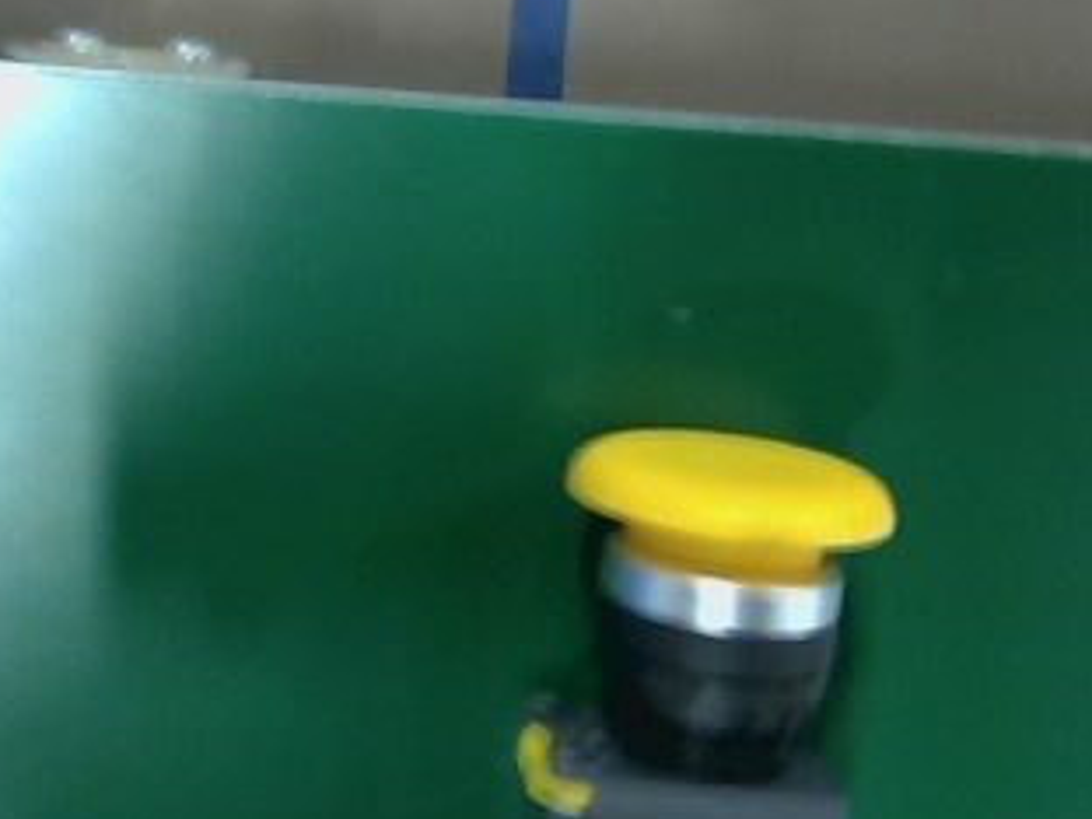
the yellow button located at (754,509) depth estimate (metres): 0.216
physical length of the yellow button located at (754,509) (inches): 1.8
